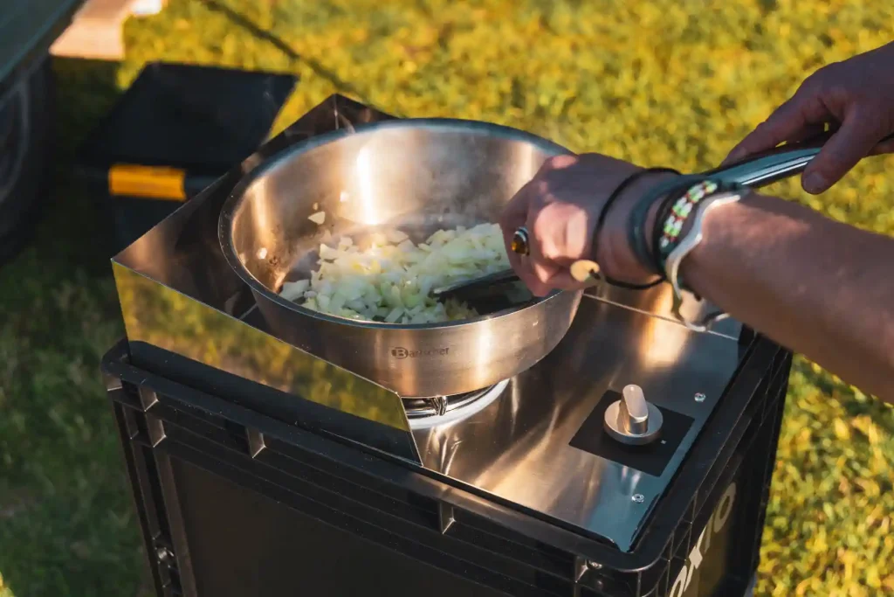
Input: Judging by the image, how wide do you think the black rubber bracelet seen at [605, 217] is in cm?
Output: 7.4
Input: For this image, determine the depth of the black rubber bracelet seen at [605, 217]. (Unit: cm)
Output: 101.4
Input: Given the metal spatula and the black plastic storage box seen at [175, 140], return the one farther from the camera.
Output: black plastic storage box
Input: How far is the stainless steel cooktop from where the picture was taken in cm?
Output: 116.7
